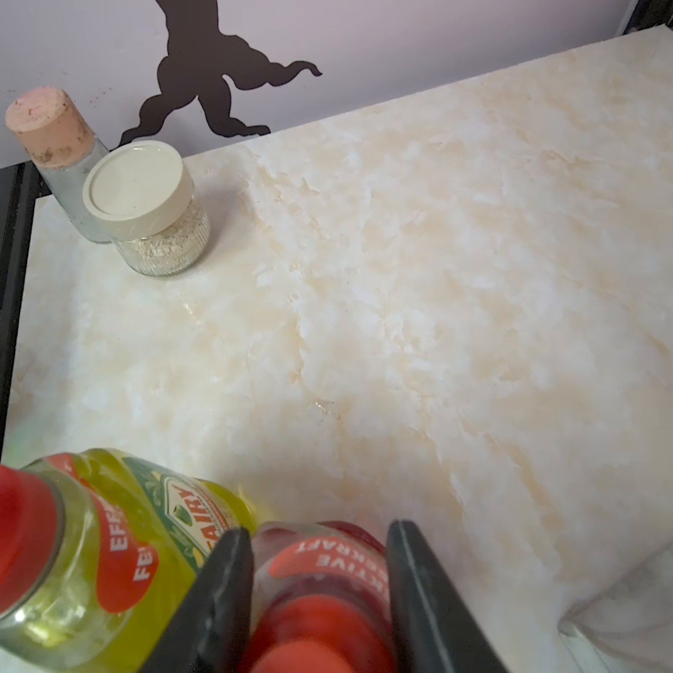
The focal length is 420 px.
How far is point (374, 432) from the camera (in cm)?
28.2
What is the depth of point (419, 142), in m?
0.412
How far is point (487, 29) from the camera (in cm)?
47.7
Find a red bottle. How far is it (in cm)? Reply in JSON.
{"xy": [321, 653], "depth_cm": 6.4}
